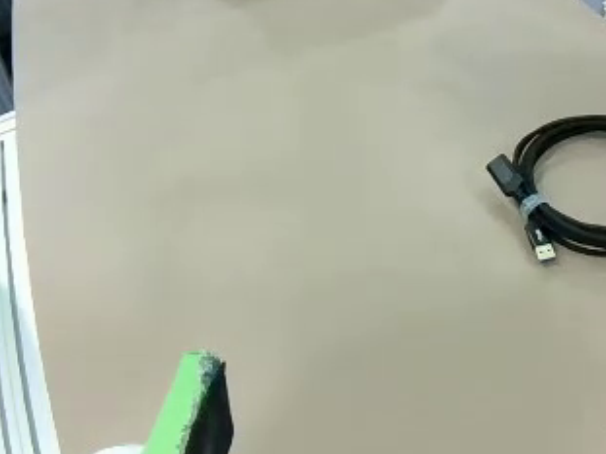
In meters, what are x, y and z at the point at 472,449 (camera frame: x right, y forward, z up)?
(0.097, 0.393, -0.132)

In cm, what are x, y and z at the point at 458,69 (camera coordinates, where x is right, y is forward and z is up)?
(14.3, 63.3, 14.7)

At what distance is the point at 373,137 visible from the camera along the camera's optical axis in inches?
23.12

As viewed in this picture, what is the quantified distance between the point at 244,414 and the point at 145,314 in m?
0.11

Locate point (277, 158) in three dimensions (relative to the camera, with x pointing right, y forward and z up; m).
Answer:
(-0.022, 0.587, 0.057)

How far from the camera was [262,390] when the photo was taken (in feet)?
1.46

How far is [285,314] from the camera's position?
1.577 ft

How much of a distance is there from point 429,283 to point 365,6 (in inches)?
14.72

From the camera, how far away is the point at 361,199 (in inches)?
21.29

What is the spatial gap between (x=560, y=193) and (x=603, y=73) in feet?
0.56

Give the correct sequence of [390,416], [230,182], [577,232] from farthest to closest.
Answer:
1. [230,182]
2. [577,232]
3. [390,416]

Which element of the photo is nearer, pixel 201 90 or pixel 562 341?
pixel 562 341

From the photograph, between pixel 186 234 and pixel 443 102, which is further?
pixel 443 102

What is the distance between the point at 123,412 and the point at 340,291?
0.17m

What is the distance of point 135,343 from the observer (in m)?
0.48

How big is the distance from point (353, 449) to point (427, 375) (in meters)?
0.07

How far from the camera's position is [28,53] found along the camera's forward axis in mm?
782

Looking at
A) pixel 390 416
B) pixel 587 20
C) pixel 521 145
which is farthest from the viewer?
pixel 587 20

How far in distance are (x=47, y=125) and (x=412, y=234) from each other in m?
0.39

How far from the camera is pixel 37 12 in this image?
0.85 metres

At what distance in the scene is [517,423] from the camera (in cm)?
39.8

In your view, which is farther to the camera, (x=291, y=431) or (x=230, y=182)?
(x=230, y=182)

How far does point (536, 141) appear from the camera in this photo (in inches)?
21.07
